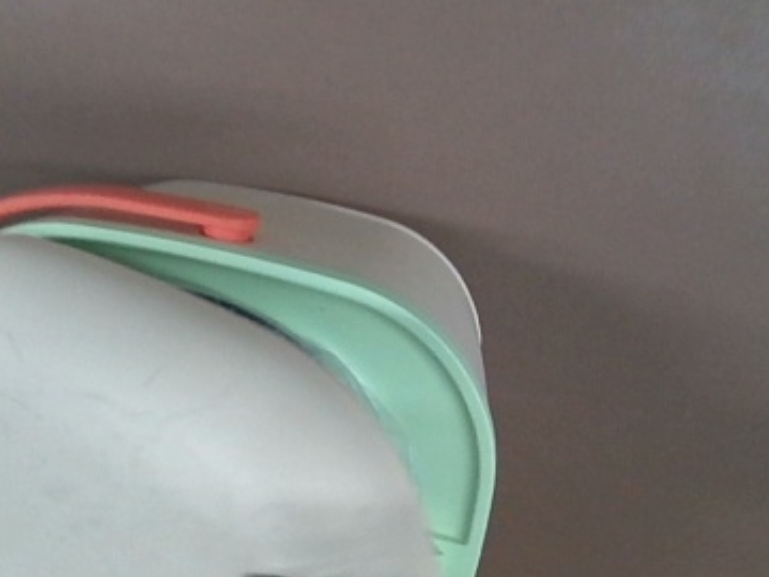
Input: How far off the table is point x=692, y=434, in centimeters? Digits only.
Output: 0.0
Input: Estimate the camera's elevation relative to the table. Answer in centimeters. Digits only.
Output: 37.8
